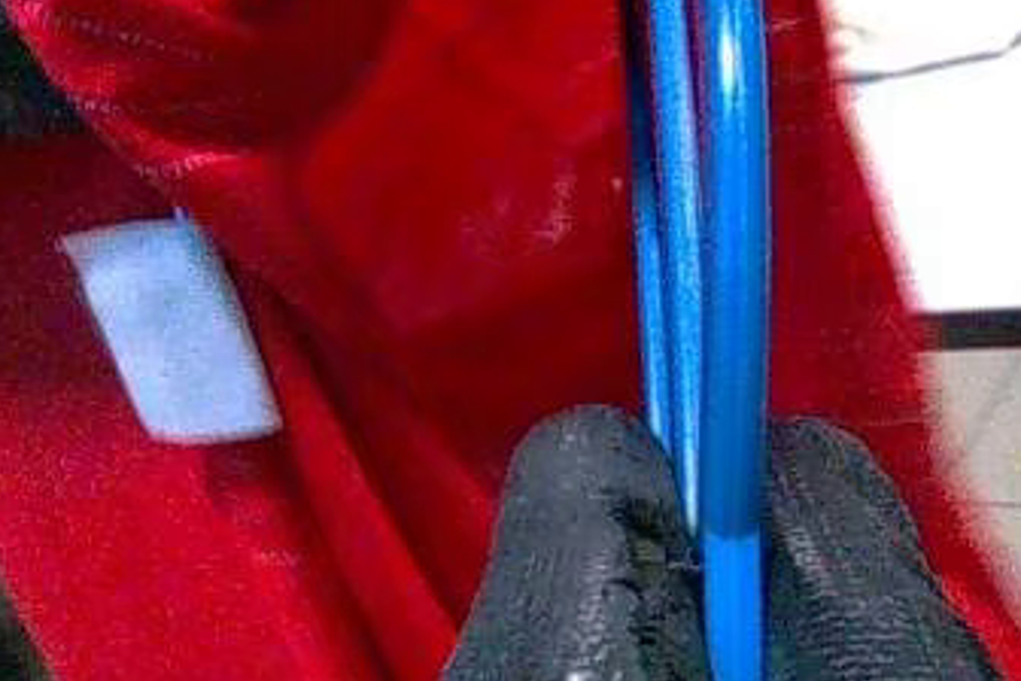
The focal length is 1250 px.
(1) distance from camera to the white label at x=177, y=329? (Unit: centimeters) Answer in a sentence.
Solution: The depth at the white label at x=177, y=329 is 14.6 centimeters.
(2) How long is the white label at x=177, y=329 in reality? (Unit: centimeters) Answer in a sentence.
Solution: Based on the photo, the length of the white label at x=177, y=329 is estimated at 2.8 centimeters.
